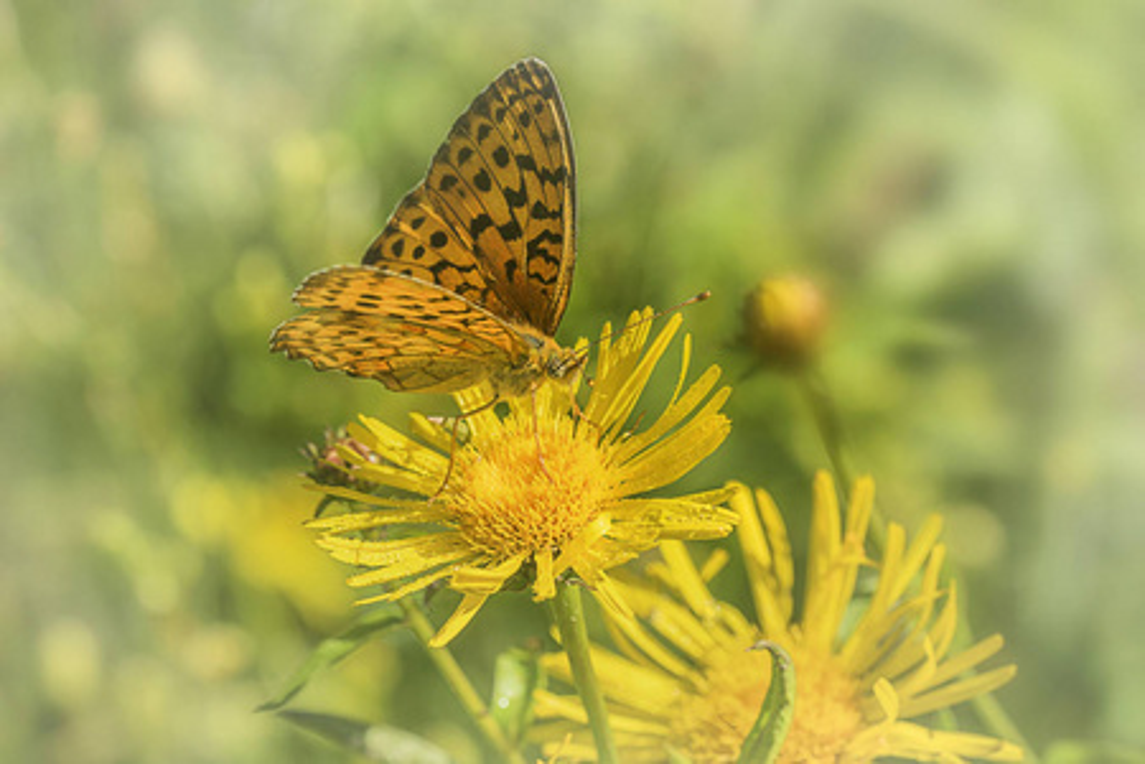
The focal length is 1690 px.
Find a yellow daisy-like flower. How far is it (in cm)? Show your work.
Location: (530, 485)
Opposite edges: (321, 546), (728, 424)
Size in the image = √((728 - 321)² + (546 - 424)²) = 425 px
Actual size ≈ 3.5 cm
Depth = focal length × actual size / size in the image = 1690 × 3.5 / 425 = 13.9 cm
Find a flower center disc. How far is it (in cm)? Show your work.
Location: (527, 492)
Opposite edges: (454, 513), (606, 469)
Size in the image = √((606 - 454)² + (513 - 469)²) = 158 px
Actual size ≈ 1.3 cm
Depth = focal length × actual size / size in the image = 1690 × 1.3 / 158 = 13.9 cm
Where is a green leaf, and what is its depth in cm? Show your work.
Location: (337, 650)
Opposite edges: (255, 709), (395, 607)
Size in the image = √((395 - 255)² + (709 - 607)²) = 173 px
Actual size ≈ 1.4 cm
Depth = focal length × actual size / size in the image = 1690 × 1.4 / 173 = 13.7 cm
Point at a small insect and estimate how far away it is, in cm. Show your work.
Location: (461, 261)
Opposite edges: (377, 378), (563, 105)
Size in the image = √((563 - 377)² + (378 - 105)²) = 330 px
Actual size ≈ 3.0 cm
Depth = focal length × actual size / size in the image = 1690 × 3.0 / 330 = 15.4 cm
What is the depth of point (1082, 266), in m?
0.194
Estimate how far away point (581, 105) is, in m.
0.220
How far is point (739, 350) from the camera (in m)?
0.162
